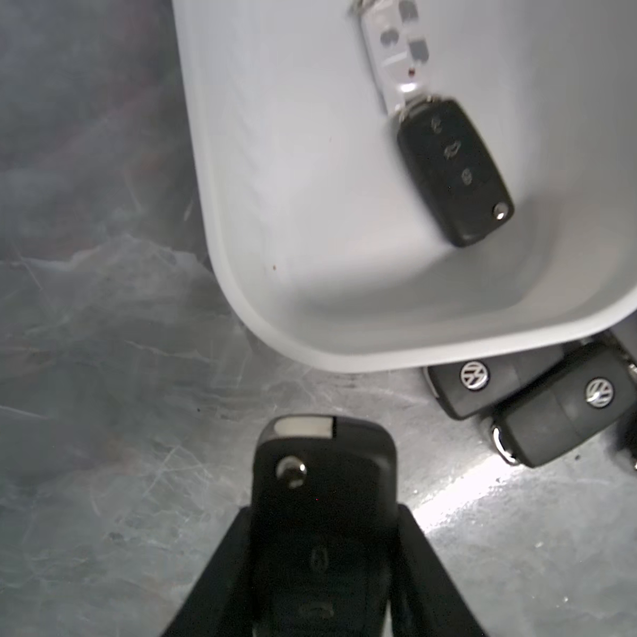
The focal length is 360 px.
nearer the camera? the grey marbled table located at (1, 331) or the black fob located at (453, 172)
In the comparison between the grey marbled table located at (1, 331) and the black fob located at (453, 172), the closer to the camera is the black fob.
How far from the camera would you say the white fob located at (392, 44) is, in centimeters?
The white fob located at (392, 44) is at a depth of 18.0 centimeters.
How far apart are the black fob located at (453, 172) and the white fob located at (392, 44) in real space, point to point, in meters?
The straight-line distance between the black fob located at (453, 172) and the white fob located at (392, 44) is 0.074 meters.
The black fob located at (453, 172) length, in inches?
In real life, the black fob located at (453, 172) is about 2.7 inches long.
